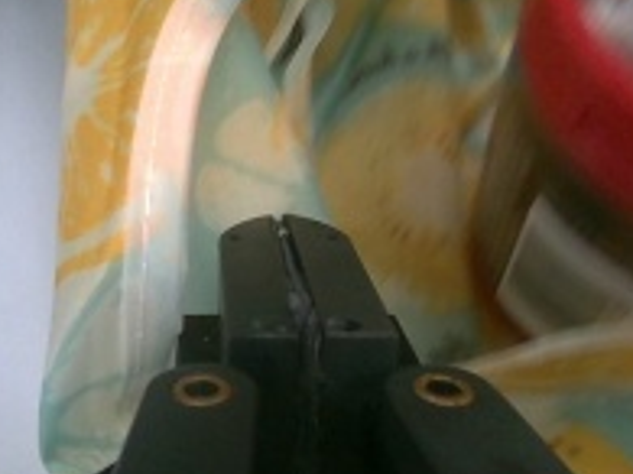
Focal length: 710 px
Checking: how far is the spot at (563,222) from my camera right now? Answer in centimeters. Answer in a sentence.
From the viewpoint of this photo, the spot at (563,222) is 9.8 cm away.

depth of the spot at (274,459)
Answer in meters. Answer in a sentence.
Seen from the camera, the spot at (274,459) lies at a depth of 0.079 m.

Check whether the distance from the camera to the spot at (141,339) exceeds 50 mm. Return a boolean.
true

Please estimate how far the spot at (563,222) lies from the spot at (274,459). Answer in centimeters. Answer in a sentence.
The spot at (563,222) and the spot at (274,459) sit about 5.0 cm from each other.

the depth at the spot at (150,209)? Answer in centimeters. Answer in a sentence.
The depth of the spot at (150,209) is 9.6 cm.

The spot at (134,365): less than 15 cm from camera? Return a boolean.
true

